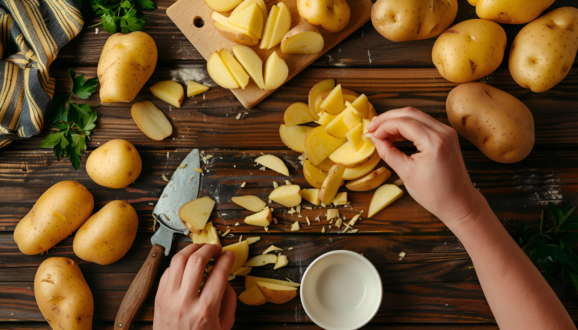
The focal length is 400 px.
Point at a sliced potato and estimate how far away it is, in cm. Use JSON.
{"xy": [280, 282], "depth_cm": 44.2}
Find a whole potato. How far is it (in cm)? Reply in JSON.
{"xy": [492, 121], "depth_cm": 40.6}
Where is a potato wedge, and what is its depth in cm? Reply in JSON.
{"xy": [369, 180], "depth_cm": 42.8}
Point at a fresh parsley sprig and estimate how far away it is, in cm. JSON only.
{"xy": [71, 121], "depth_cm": 45.0}
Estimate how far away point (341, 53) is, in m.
0.45
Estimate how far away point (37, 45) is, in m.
0.44
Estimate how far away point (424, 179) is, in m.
0.36
